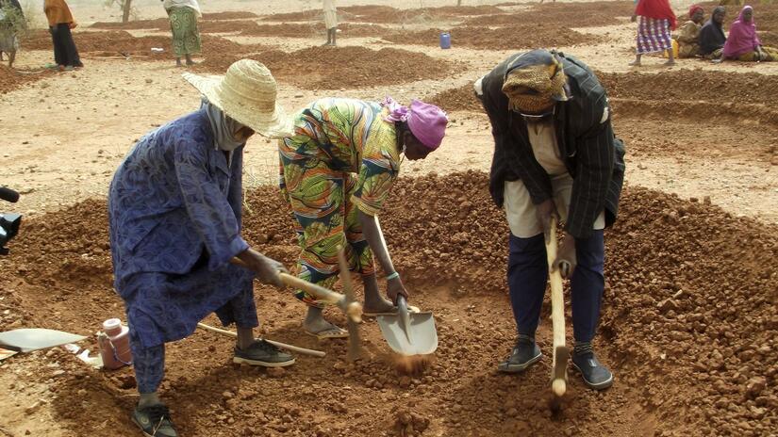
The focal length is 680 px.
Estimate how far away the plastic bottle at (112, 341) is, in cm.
301.2
